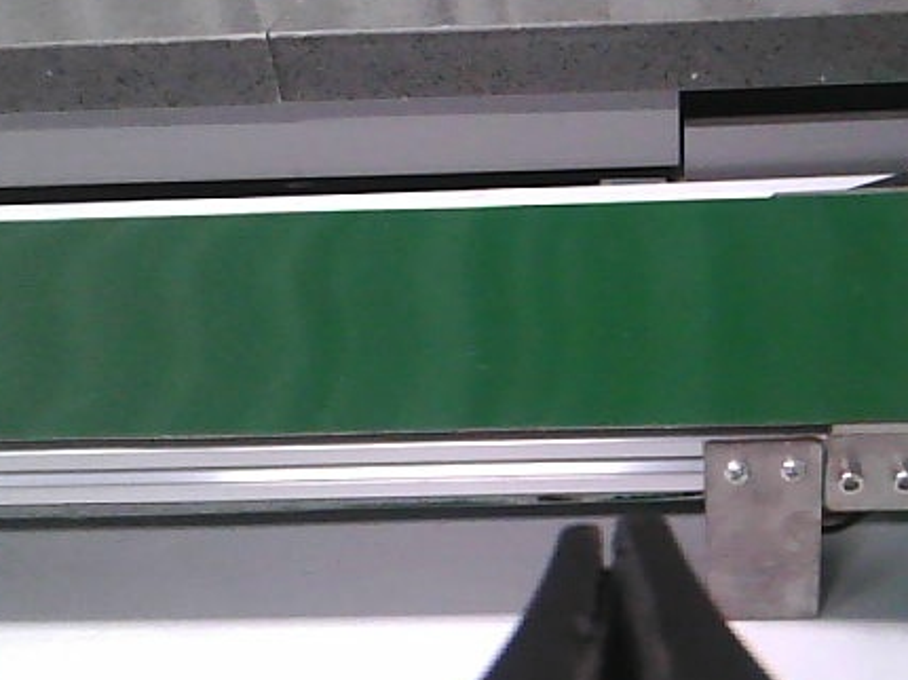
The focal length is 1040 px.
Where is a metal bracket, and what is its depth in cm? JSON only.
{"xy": [763, 486], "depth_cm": 29.5}
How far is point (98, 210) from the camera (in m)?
0.611
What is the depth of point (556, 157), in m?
0.603
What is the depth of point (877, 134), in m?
0.592
